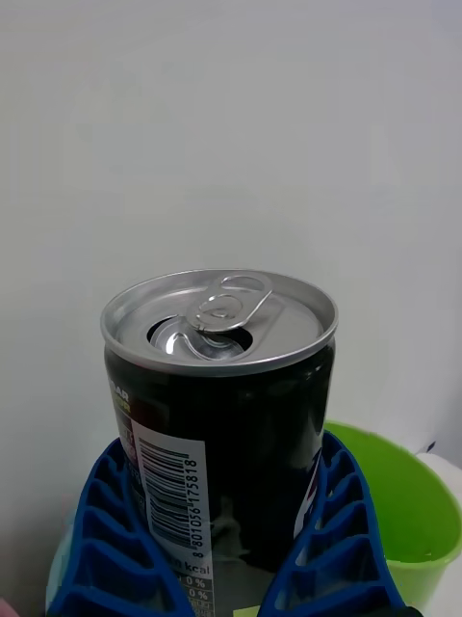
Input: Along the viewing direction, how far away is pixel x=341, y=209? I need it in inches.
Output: 13.5
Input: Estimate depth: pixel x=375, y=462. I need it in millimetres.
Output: 396
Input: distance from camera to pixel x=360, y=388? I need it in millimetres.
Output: 500
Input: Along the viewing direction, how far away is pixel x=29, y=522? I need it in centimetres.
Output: 25.9
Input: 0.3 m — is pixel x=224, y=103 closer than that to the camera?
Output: Yes.
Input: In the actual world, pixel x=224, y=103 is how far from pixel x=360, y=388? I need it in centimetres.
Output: 39.3
